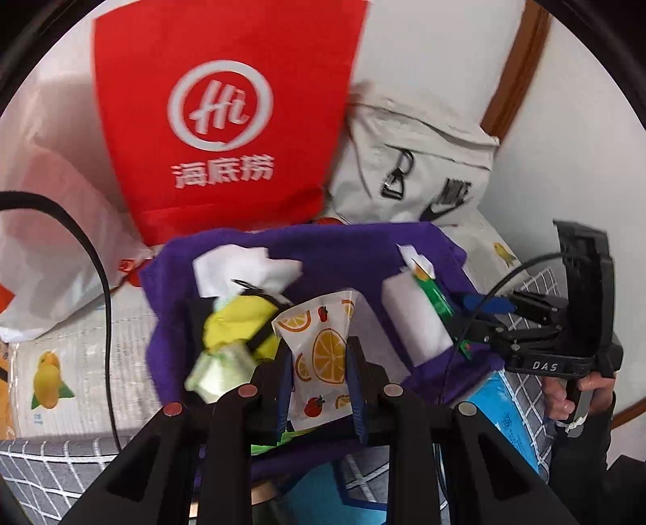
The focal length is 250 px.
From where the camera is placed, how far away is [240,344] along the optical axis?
157 millimetres

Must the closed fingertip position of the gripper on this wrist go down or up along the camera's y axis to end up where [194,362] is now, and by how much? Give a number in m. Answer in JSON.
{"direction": "down", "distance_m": 0.032}

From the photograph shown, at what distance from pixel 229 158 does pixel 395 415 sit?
0.23 m

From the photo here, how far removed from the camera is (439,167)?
27.6 cm

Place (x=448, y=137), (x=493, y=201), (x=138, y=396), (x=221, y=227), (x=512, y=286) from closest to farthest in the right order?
(x=138, y=396)
(x=221, y=227)
(x=448, y=137)
(x=512, y=286)
(x=493, y=201)

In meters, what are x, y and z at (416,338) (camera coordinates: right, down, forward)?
(0.092, 0.054, 0.217)

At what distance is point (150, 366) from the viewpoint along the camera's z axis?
0.15m

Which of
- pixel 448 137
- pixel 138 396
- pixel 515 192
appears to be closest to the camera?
pixel 138 396

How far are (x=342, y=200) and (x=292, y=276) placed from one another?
164 mm

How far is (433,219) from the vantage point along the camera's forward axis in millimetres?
327

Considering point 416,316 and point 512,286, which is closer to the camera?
point 416,316

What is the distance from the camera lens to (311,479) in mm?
154

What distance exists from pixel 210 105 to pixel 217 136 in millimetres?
31

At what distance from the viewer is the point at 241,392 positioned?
0.249 feet

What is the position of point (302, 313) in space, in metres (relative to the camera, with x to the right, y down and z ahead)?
(-0.008, 0.016, 0.122)

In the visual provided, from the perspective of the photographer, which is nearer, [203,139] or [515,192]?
[203,139]

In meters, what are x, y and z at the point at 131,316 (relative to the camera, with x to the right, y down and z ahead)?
(-0.191, 0.036, 0.199)

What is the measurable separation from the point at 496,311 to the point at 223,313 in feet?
0.85

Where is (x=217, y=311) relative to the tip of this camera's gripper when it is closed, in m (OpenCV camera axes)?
(-0.071, -0.013, 0.034)

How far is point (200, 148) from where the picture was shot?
17.9cm

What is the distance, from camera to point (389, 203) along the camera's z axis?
0.28 metres

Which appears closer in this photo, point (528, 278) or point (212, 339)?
point (212, 339)

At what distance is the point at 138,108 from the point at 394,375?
1.061 ft

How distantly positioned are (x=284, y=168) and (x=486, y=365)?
0.941 feet

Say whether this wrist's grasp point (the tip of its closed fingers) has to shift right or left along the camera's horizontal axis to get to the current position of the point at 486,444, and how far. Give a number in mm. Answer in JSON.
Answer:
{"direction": "right", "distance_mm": 50}

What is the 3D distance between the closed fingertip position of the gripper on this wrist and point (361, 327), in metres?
0.11

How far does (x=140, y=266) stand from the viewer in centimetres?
23.0
